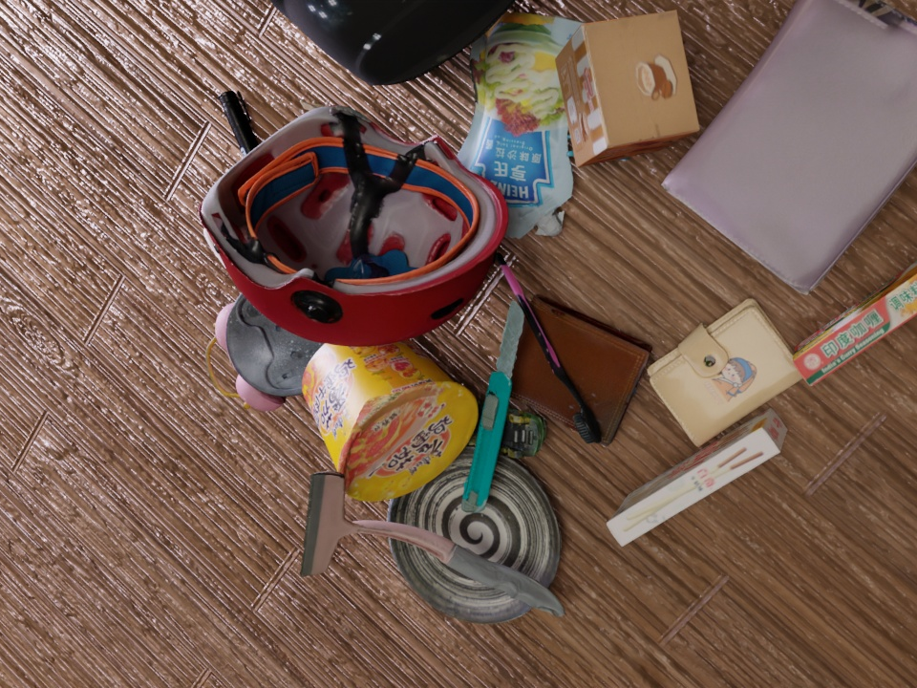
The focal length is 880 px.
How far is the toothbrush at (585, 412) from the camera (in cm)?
76.9
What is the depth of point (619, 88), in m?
0.65
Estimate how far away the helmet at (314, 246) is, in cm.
74.4
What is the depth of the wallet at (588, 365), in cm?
78.8
